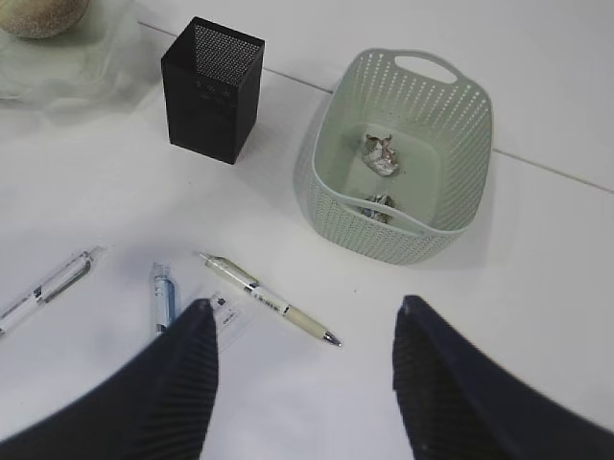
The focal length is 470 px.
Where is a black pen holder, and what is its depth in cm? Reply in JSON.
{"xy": [212, 66], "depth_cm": 48.6}
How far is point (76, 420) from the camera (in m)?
0.069
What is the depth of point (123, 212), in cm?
44.4
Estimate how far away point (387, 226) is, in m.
0.389
